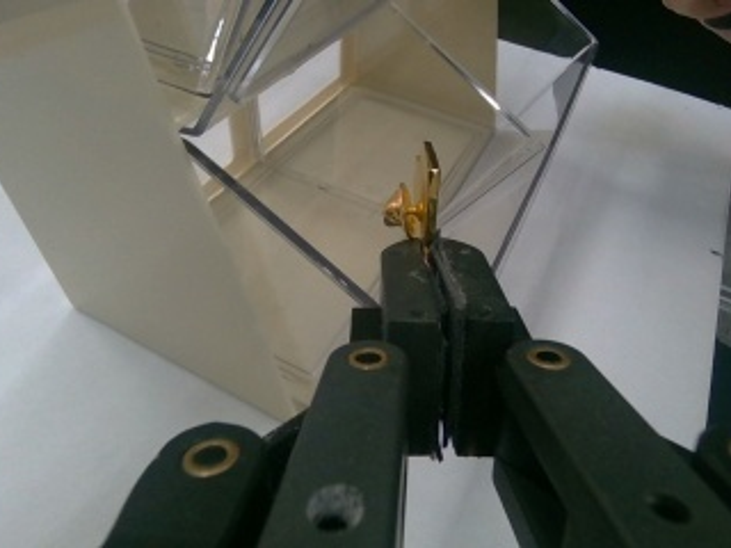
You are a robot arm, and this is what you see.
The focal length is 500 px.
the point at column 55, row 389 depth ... 20.8 cm.
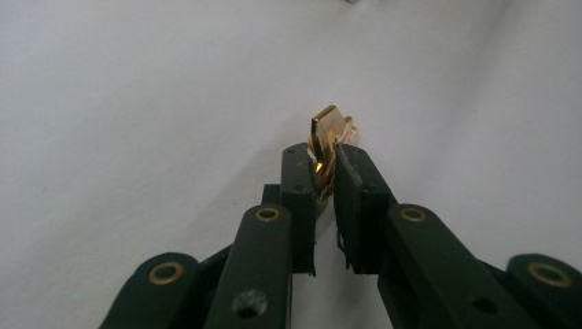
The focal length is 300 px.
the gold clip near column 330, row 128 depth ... 10.5 cm.
